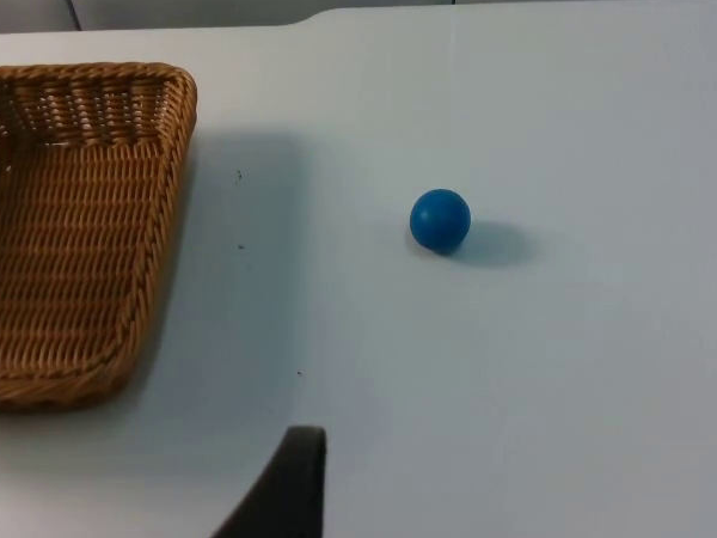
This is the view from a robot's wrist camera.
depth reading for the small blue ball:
486 millimetres
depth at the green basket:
no green basket in this image
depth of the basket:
443 millimetres
